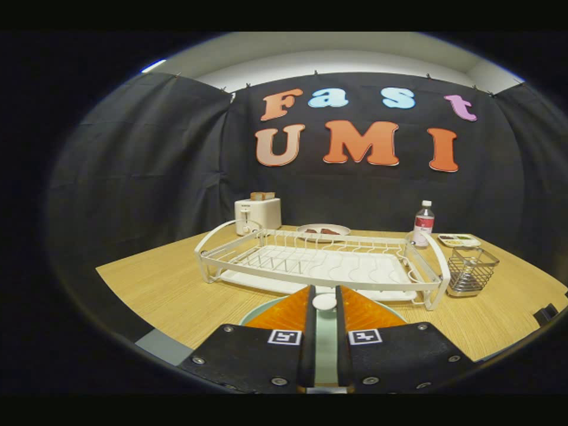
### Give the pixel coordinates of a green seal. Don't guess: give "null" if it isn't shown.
null

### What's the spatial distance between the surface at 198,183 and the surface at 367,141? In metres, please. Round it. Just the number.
0.94

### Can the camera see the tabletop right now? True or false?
true

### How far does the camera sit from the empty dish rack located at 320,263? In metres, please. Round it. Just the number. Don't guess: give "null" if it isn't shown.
0.44

